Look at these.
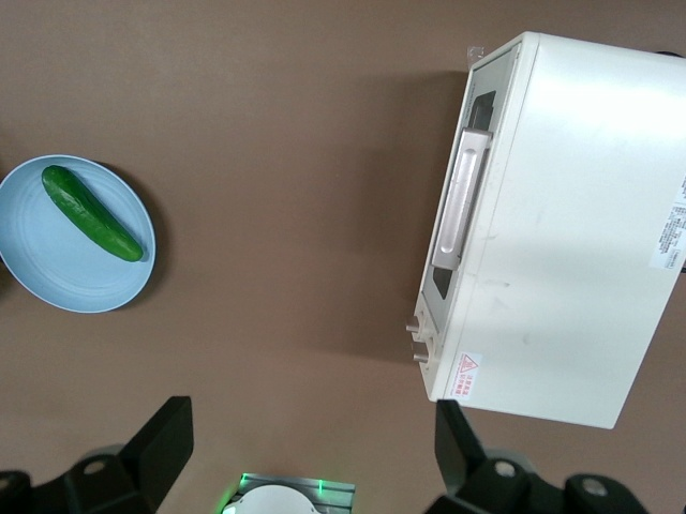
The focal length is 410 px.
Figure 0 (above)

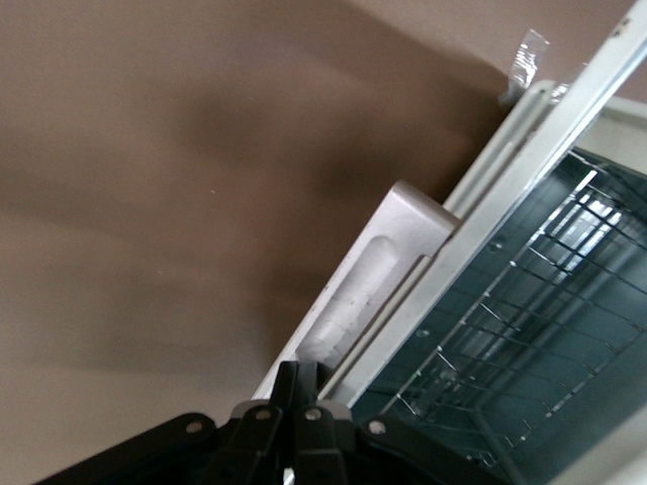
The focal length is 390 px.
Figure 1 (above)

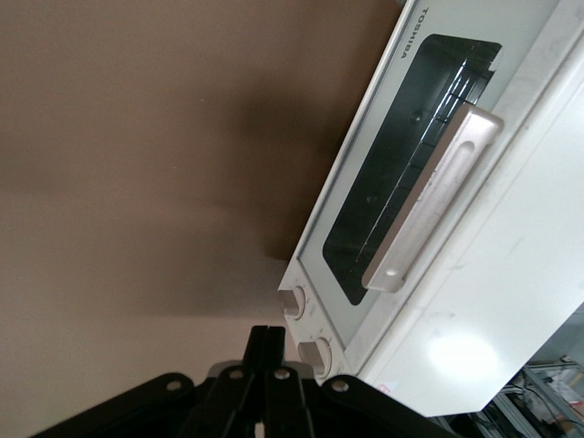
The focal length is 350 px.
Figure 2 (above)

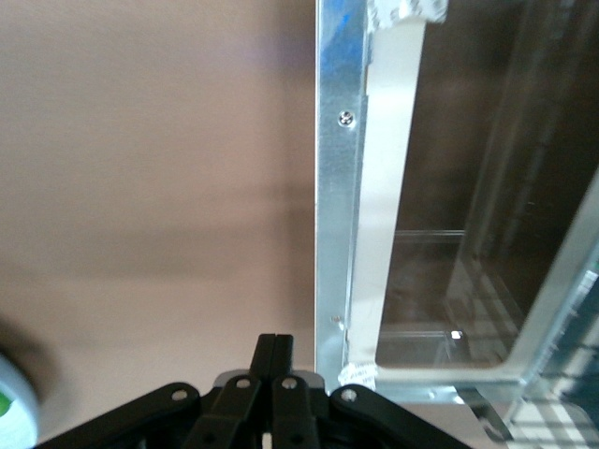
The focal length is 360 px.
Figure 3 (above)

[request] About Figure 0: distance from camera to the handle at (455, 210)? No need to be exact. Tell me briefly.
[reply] Roughly 390 millimeters.
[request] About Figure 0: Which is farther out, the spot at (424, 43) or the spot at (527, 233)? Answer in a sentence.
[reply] I'd go with the spot at (424, 43).
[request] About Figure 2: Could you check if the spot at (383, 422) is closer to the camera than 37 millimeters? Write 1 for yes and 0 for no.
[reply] 0
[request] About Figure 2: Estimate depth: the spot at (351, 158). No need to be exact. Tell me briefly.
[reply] Close to 353 millimeters.
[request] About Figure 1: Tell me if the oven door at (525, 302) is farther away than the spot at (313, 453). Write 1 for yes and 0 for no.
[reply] 1
